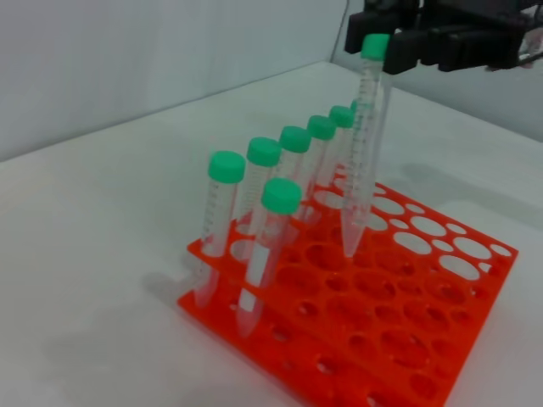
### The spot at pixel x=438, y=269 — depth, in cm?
37.4 centimetres

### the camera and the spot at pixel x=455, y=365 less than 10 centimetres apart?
Nope

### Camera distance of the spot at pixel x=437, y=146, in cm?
72.4 centimetres

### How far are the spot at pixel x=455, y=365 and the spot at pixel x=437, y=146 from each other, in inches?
19.4 inches

